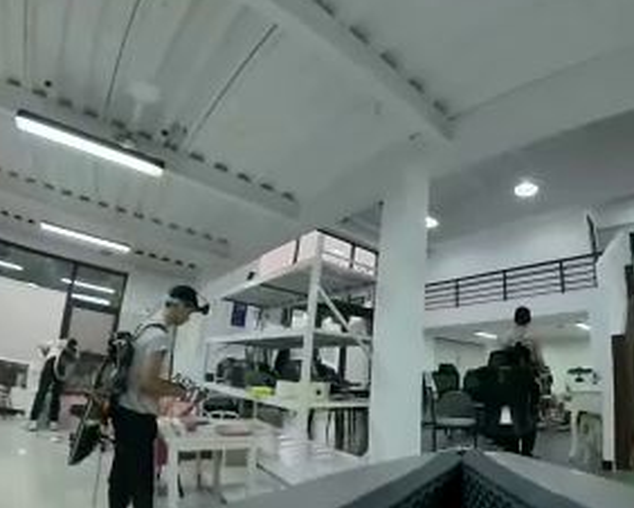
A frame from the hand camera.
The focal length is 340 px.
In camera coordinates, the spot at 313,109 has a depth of 240 centimetres.
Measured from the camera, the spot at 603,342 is 228 centimetres away.
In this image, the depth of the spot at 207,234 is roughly 502 centimetres.
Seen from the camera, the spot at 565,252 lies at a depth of 586 centimetres.
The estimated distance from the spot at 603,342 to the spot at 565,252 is 450 centimetres.
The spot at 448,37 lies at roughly 160 centimetres from the camera.
